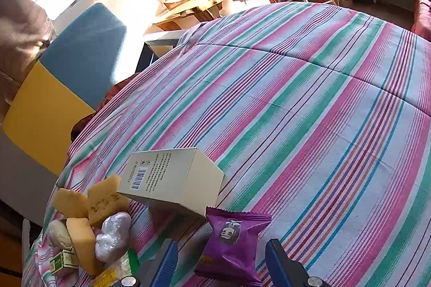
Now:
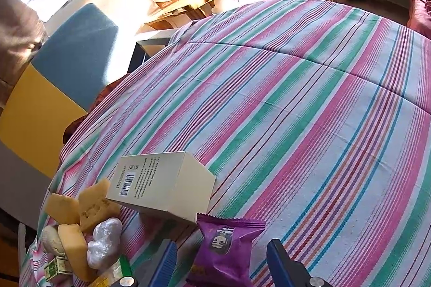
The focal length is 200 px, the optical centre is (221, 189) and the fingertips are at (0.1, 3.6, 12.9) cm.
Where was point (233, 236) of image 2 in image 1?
[241, 228]
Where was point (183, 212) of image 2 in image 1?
[193, 206]
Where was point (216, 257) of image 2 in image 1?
[225, 248]
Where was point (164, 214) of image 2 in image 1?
[175, 207]
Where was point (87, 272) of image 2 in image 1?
[94, 265]
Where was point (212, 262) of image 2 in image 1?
[221, 252]
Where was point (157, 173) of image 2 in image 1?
[169, 168]
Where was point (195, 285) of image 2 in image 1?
[202, 276]
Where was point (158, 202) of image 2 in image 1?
[170, 195]
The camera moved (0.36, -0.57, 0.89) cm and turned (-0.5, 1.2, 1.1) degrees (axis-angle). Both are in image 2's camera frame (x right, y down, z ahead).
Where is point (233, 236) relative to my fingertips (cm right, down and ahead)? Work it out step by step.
Same point in image 1: (241, 228)
Lens distortion: too large to triangulate
Depth by eye ≈ 13.6 cm
Right of the camera = (x - centre x) · depth / focal length = (233 - 221) · 13.6 / 200 = 0.8 cm
Down from the camera = (y - centre y) · depth / focal length = (236 - 189) · 13.6 / 200 = 3.2 cm
Offset = (right, down, depth) - fingertips = (0.8, 3.2, 13.6) - (0.1, 3.6, 12.9) = (0.7, -0.4, 0.7) cm
Would the fingertips close on that exact spot? maybe
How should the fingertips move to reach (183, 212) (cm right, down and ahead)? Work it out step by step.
Same point in image 1: (193, 206)
Lens distortion: small
Corrected for the turn = (193, 206) rotated by (0.5, -1.2, -1.1) degrees = (189, 205)
Parallax in y = 205 - 212 = -7 px, too small to triangulate
Depth by eye ≈ 15.8 cm
Right of the camera = (x - centre x) · depth / focal length = (183 - 221) · 15.8 / 200 = -3.0 cm
Down from the camera = (y - centre y) · depth / focal length = (212 - 189) · 15.8 / 200 = 1.8 cm
Offset = (right, down, depth) - fingertips = (-3.0, 1.8, 15.8) - (0.1, 3.6, 12.9) = (-3.1, -1.8, 2.9) cm
Would the fingertips close on that exact spot? no
